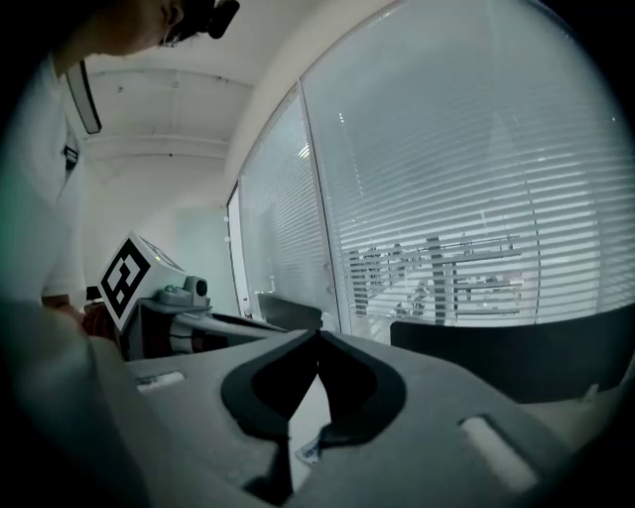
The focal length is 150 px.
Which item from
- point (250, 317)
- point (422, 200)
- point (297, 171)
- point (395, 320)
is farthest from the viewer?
point (250, 317)

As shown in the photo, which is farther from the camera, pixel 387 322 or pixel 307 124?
pixel 307 124

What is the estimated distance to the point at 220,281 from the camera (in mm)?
1958

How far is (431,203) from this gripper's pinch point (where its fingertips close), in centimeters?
38.7

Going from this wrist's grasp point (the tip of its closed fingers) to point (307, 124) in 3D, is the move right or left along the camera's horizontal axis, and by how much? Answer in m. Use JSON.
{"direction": "left", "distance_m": 0.052}

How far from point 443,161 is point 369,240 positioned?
0.295m

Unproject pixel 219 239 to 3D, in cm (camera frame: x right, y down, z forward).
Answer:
(-150.3, -21.5, 202.0)

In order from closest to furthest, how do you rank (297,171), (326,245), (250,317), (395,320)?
(395,320)
(326,245)
(297,171)
(250,317)

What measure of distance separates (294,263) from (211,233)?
1.947m

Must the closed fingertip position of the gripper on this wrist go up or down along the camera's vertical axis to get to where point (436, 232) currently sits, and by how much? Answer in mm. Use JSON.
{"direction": "up", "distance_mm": 104}

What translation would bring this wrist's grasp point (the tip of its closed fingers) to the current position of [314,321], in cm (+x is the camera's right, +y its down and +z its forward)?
(-1.6, 24.6, 51.5)

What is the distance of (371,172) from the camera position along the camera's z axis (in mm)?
415

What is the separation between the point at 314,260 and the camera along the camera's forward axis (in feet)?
2.110

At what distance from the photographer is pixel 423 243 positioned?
333 millimetres

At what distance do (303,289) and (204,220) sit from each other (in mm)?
2158

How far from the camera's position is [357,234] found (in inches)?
18.80

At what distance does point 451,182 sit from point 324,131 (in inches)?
20.68

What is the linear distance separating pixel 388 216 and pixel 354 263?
186 millimetres

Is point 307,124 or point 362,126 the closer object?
point 362,126

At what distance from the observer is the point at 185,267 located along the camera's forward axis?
170.5 cm

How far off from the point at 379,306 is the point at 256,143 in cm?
147.4

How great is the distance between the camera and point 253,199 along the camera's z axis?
113.6 centimetres

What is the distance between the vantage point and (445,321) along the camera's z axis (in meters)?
0.286

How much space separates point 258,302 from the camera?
1122mm

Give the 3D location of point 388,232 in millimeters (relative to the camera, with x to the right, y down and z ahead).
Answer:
(196, -60, 400)

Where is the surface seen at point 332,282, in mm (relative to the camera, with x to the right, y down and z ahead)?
(52, 108, 560)
